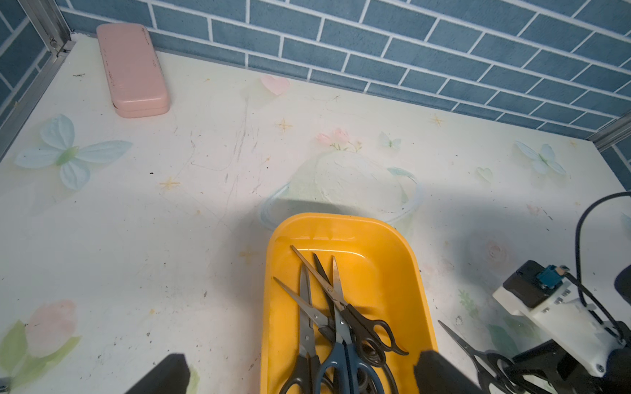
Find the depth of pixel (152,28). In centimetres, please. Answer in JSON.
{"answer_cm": 42.2}
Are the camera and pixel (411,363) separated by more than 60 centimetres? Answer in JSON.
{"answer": false}
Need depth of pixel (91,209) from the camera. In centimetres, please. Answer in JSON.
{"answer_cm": 26.6}
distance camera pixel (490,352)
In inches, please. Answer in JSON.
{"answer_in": 12.2}
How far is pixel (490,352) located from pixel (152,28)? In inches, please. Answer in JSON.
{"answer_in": 27.1}
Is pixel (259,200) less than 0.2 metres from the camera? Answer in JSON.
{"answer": false}
